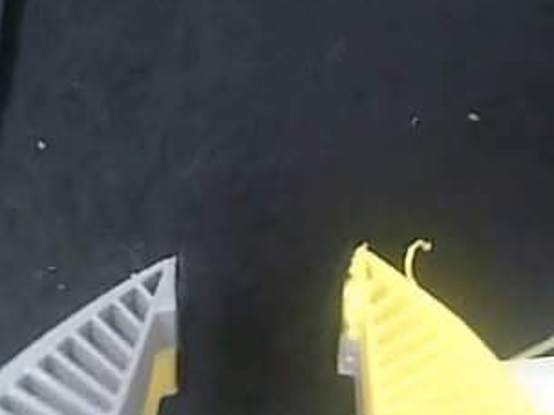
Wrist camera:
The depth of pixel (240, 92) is 139 mm.
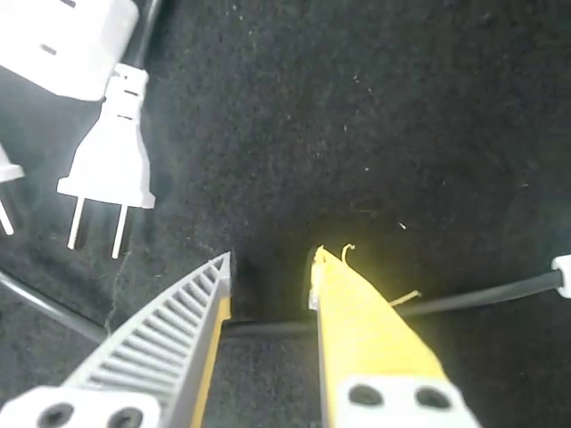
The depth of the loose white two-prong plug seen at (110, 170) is 107 mm.
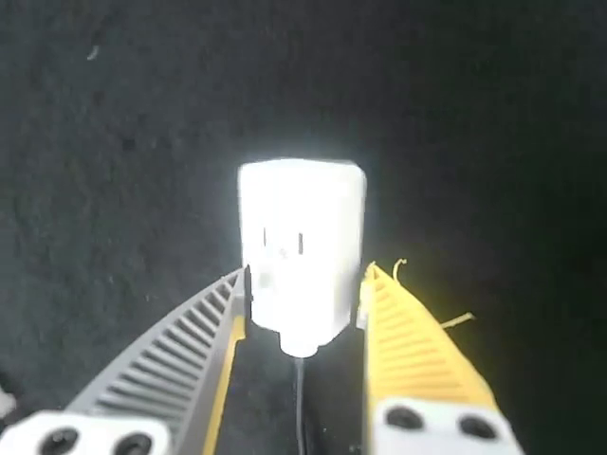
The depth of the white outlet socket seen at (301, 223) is 119 mm.
